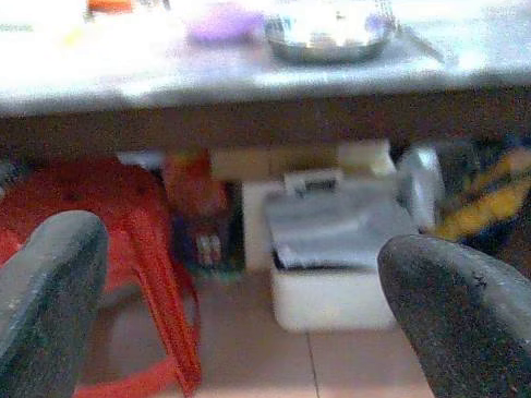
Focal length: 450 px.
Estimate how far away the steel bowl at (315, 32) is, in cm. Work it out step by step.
Actual size ≈ 14.3 cm
Edges: (266, 34), (394, 30)
Apparent size = sqrt((394 - 266)^2 + (34 - 30)^2) = 128 px
Distance = focal length * actual size / apparent size = 450 * 14.3 / 128 = 50.3 cm
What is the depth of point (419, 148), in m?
1.07
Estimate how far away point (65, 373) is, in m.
0.08
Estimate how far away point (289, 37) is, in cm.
52.9
